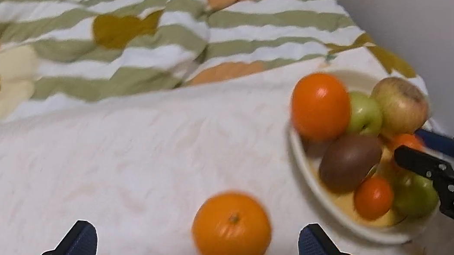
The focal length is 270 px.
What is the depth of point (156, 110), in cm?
26.9
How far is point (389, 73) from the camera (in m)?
0.435
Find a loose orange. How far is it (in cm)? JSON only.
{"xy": [230, 231], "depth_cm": 16.8}
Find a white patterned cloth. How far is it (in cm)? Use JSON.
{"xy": [114, 168], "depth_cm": 23.7}
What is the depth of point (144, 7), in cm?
65.4
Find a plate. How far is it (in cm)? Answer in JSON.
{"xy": [304, 164], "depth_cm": 20.5}
